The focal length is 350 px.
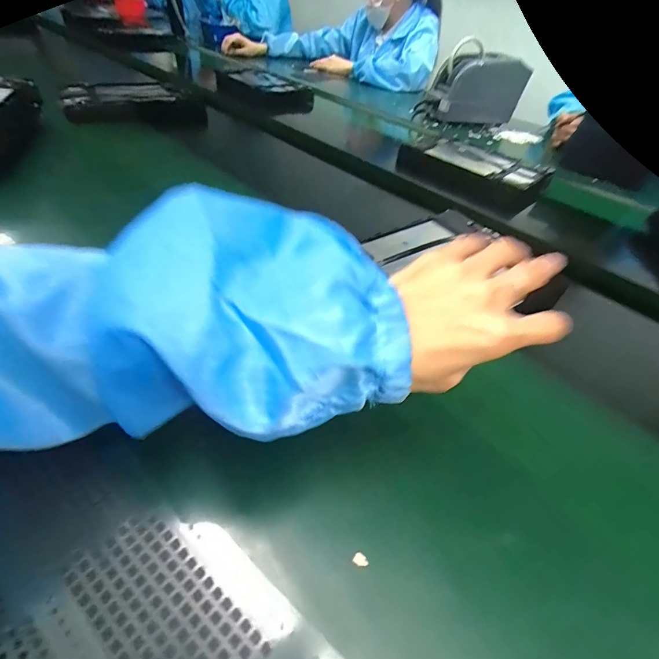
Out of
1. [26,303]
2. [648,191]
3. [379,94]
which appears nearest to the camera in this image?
[26,303]

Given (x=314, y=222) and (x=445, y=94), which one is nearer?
(x=314, y=222)

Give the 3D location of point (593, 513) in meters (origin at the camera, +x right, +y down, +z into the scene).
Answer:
(0.533, 0.372, 0.697)

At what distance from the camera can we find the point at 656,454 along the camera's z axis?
68.6 centimetres

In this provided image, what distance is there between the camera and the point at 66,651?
0.524ft

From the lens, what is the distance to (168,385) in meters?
0.16

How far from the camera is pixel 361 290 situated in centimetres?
15.1

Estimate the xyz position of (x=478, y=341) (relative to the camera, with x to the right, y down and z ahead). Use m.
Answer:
(0.066, 0.005, 0.153)

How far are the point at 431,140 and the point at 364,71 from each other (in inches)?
24.04

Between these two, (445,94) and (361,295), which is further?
(445,94)

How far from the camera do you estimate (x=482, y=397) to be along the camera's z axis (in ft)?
2.73

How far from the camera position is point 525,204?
0.61m

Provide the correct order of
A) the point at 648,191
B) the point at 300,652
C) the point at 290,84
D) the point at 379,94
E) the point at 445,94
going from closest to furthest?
the point at 300,652 → the point at 648,191 → the point at 445,94 → the point at 290,84 → the point at 379,94

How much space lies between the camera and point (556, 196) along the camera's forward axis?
70.2cm

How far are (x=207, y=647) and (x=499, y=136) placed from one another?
3.308ft

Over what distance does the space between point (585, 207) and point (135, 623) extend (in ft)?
2.97

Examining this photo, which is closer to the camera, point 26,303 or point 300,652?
point 26,303

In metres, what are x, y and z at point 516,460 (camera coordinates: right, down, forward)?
(0.427, 0.299, 0.790)

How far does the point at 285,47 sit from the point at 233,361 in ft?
5.53

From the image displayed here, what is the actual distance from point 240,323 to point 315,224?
0.215 ft

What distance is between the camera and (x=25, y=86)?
546 mm

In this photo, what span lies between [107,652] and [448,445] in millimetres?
777

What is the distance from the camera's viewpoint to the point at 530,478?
2.522 ft
